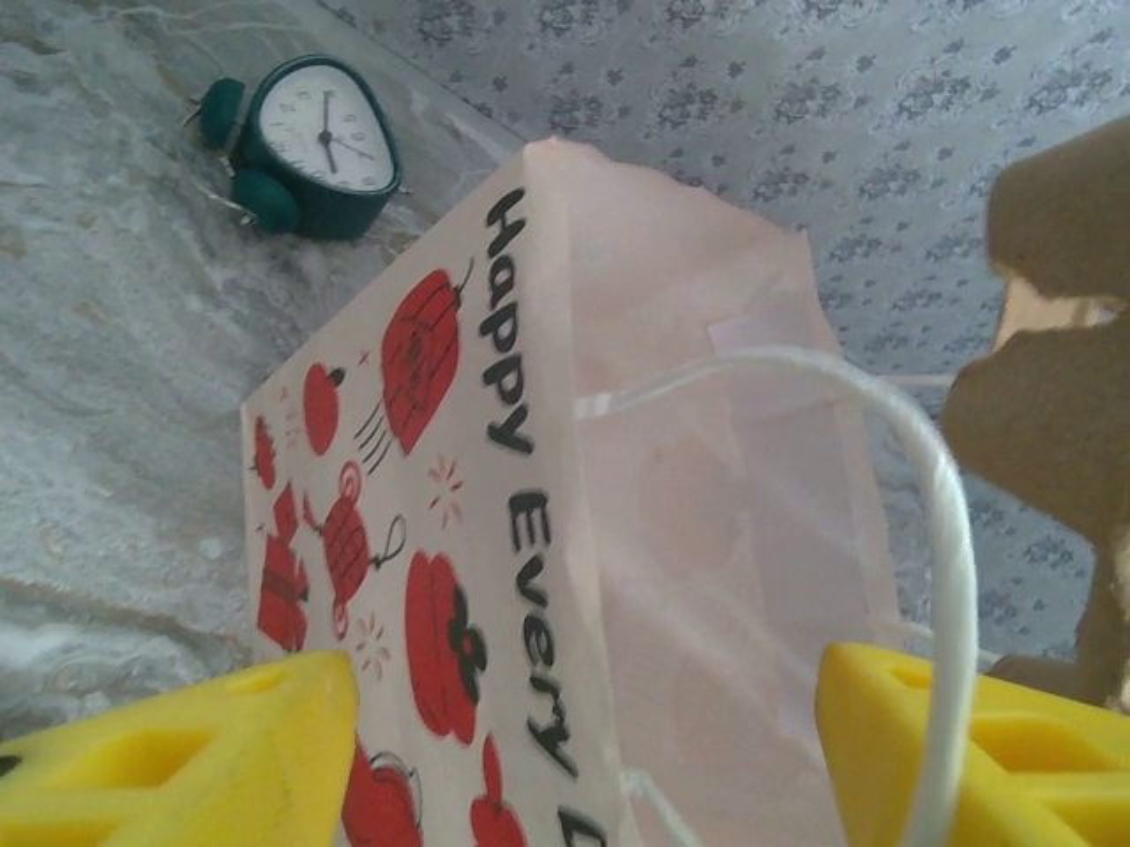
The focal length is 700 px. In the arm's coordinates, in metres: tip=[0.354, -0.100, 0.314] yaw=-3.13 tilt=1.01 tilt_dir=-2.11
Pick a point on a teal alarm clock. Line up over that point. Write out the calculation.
Teal alarm clock: at (309, 145)
Where the gripper would land: (158, 684)
Error right in the image ≈ 0.010 m
Error up in the image ≈ 0.273 m
Image right, in the arm's axes = (cos(yaw), sin(yaw)) = (cos(-3.13), sin(-3.13)) = (-1.000, -0.012)
Image up, in the arm's axes = (-sin(yaw), cos(yaw)) = (0.012, -1.000)
Move = error right × image right + error up × image up = 0.010 × (-1.000, -0.012) + 0.273 × (0.012, -1.000) = (-0.007, -0.273) m
New position = tip + move = (0.354, -0.100) + (-0.007, -0.273) = (0.347, -0.373) m
Length of the move = √((-0.007)² + (-0.273)²) = 0.273 m
Already lined up (within 0.02 m)? 0.273 ≥ 0.02, so no
